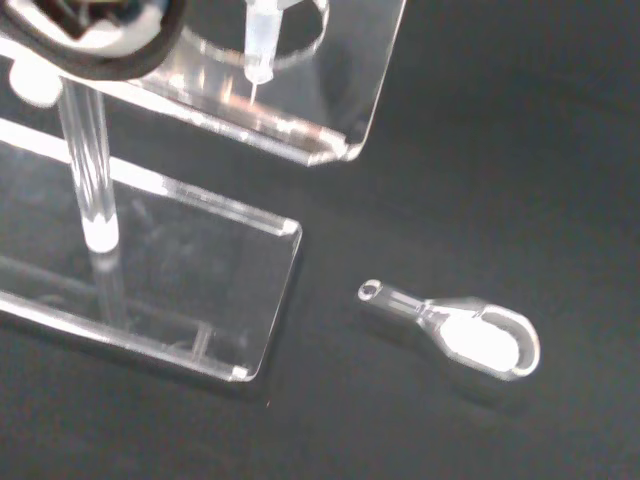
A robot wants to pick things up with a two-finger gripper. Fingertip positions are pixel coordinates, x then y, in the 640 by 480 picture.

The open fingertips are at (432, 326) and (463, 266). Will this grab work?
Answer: No

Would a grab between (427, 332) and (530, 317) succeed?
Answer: No

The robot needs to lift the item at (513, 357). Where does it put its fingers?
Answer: [[474, 357], [500, 297]]

